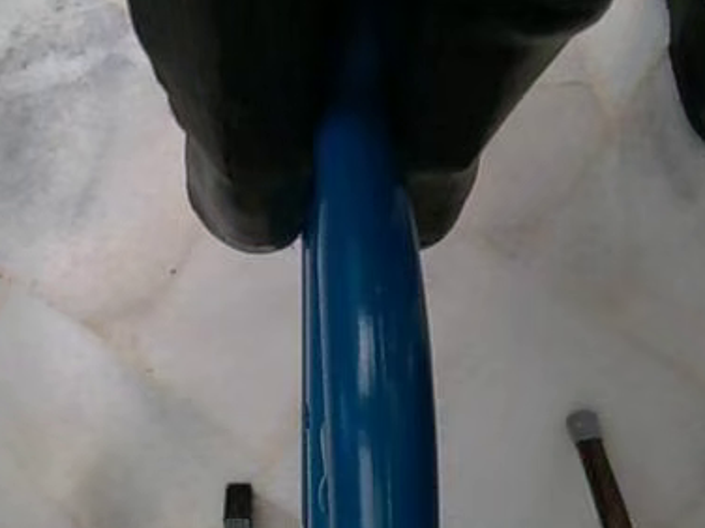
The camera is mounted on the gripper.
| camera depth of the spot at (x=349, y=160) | 6.9 centimeters |
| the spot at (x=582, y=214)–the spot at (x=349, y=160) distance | 60.1 centimeters |
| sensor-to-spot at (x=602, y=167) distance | 63.5 centimeters |
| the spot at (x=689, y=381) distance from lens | 64.7 centimeters |
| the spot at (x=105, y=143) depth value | 62.7 centimeters |
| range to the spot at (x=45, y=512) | 64.5 centimeters |
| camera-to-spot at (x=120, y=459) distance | 64.3 centimeters |
